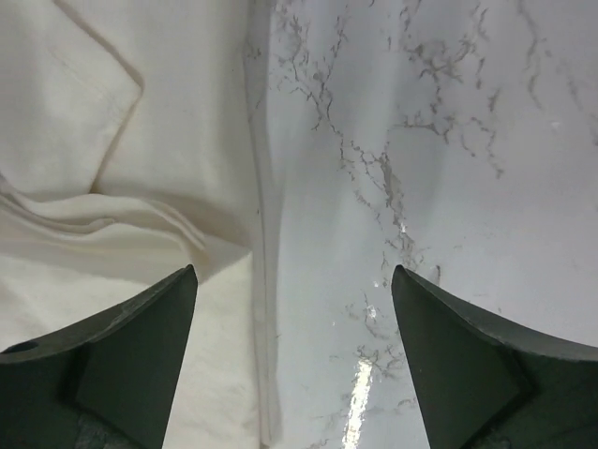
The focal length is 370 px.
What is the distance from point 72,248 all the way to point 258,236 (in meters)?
0.103

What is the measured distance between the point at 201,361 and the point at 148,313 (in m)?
0.139

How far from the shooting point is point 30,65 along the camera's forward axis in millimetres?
188

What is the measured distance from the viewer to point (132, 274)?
20.2cm

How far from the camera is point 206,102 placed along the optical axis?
7.00 inches

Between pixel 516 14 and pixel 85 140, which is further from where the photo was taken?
pixel 85 140

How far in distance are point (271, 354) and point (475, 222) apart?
147mm

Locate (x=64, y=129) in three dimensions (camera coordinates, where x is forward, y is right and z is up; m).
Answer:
(0.193, -0.125, 0.050)

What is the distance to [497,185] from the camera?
0.176m

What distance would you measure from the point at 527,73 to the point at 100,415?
7.59 inches

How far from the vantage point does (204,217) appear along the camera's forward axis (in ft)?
0.604

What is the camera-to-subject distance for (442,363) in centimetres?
9.9

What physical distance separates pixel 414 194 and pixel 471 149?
33 mm

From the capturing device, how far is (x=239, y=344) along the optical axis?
216 mm

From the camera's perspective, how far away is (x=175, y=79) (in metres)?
0.179

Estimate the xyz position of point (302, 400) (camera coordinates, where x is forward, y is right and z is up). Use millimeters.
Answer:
(249, 2, -121)

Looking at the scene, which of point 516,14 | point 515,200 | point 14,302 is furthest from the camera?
point 14,302

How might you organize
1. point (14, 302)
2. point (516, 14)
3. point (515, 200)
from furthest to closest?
point (14, 302), point (515, 200), point (516, 14)

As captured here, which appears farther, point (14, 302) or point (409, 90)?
point (14, 302)

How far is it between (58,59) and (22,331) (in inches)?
7.32

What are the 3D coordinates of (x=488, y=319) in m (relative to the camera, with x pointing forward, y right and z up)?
(0.091, 0.048, -0.024)

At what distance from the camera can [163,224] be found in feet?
0.587

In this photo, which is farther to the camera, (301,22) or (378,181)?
(378,181)
